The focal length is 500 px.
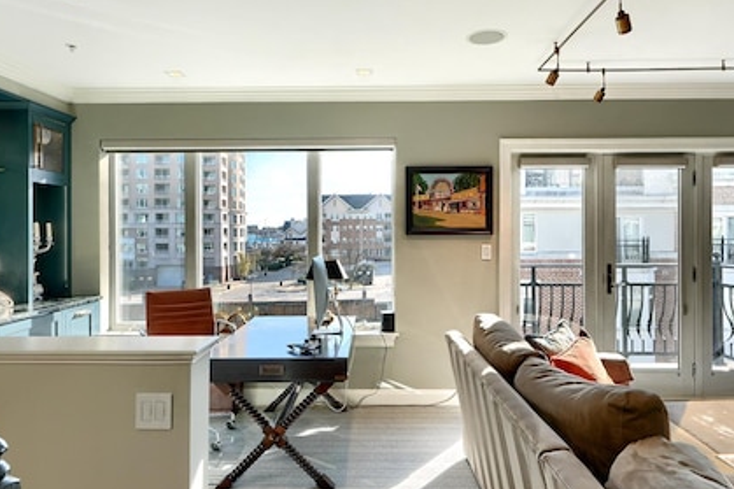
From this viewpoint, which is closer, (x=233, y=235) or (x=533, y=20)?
(x=533, y=20)

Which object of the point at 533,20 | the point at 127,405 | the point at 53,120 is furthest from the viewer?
the point at 53,120

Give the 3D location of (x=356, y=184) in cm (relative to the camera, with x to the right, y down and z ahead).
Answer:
(-9, -52, 434)

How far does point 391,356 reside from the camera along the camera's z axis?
4172 millimetres

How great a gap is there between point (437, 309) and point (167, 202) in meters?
2.51

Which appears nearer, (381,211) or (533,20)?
(533,20)

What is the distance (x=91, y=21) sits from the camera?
9.13 feet

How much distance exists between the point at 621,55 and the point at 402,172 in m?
1.76

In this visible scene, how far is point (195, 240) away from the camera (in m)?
4.41

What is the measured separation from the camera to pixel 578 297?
4.29 m

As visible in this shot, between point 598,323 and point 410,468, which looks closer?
point 410,468

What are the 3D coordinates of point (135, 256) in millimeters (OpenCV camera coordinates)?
(-2028, 101, 4429)

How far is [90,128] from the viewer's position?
416 cm

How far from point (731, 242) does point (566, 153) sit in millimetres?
1610

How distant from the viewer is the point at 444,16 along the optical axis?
272cm

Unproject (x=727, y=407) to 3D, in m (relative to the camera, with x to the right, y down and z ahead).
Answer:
(2.07, 0.93, 2.90)

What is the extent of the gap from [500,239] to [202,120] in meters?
2.64

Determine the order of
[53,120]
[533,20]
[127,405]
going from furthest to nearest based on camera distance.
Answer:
[53,120], [533,20], [127,405]

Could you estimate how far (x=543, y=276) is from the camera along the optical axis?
4297mm

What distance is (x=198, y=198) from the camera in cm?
440

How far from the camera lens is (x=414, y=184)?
409 centimetres

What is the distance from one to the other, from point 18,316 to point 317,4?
8.78 ft

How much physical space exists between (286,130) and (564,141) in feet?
7.48
